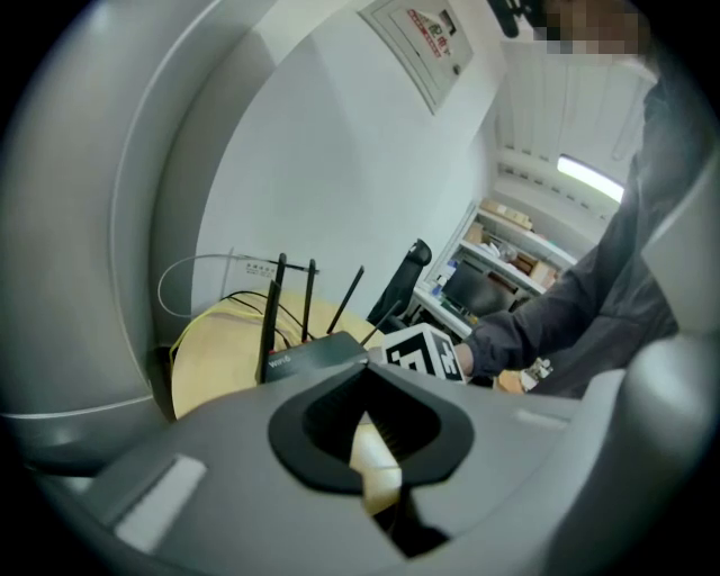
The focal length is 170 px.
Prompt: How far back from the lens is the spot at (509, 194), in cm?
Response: Maybe 170 cm.

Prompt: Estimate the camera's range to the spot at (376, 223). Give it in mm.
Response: 667 mm from the camera.

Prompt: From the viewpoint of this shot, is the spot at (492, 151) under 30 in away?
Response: No.

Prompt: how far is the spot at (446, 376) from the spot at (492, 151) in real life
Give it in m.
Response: They're about 2.37 m apart.

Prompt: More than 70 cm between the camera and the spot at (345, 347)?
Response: No.

